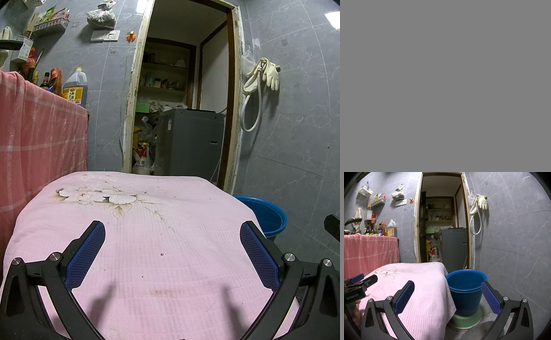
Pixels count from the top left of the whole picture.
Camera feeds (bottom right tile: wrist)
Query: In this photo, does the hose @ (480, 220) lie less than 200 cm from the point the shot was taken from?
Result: Yes
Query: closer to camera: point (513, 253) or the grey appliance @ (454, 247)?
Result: Point (513, 253)
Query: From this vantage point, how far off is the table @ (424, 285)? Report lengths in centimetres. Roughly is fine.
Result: 25 cm
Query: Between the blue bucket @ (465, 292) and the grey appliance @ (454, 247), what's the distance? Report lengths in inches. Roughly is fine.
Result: 42 in
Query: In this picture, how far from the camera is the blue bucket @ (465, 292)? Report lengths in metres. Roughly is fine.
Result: 0.35 m
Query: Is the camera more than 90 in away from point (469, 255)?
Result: No
